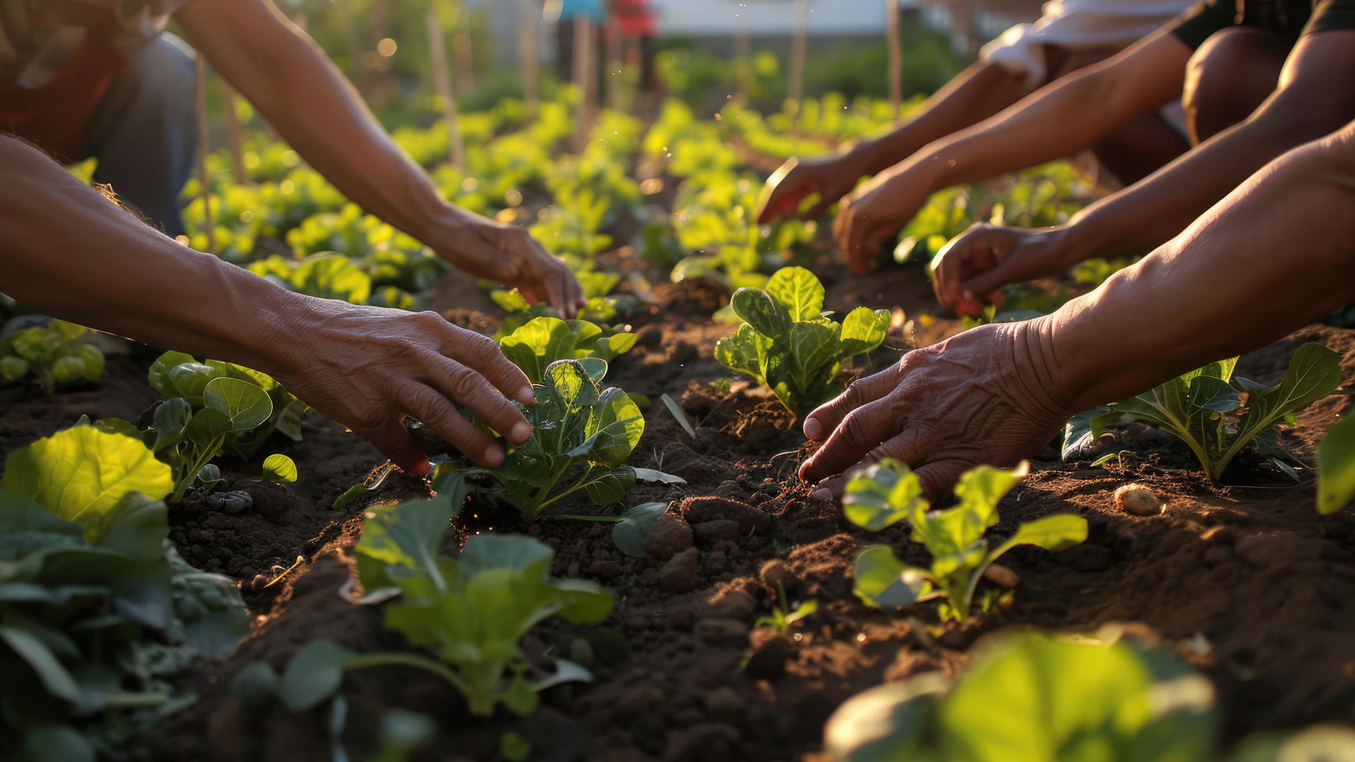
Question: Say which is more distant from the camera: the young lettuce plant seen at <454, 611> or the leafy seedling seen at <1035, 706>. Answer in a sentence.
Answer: Between the leafy seedling seen at <1035, 706> and the young lettuce plant seen at <454, 611>, the one that lies farther from the camera is the young lettuce plant.

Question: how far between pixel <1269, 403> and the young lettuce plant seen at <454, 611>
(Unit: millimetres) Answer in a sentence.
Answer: The vector from pixel <1269, 403> to the young lettuce plant seen at <454, 611> has a length of 538mm.

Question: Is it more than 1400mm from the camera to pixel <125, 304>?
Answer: no

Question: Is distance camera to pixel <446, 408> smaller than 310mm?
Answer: no

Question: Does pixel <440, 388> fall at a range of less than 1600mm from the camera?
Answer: yes

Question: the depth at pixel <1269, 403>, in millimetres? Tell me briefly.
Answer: The distance from the camera to pixel <1269, 403> is 746mm.

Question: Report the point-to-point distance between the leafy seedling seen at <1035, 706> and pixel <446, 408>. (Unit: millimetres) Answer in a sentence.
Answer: The leafy seedling seen at <1035, 706> and pixel <446, 408> sit about 400mm from each other.

